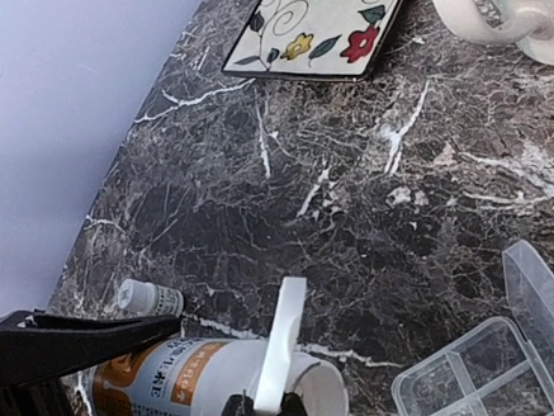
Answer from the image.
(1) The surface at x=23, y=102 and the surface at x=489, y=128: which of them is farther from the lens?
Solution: the surface at x=23, y=102
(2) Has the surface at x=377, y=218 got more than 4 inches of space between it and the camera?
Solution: yes
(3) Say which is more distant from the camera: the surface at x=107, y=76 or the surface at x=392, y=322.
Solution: the surface at x=107, y=76
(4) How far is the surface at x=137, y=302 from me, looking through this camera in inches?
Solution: 12.8 inches
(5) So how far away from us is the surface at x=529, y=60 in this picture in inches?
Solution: 8.6 inches
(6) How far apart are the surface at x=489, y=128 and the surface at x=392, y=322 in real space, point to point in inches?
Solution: 4.8 inches
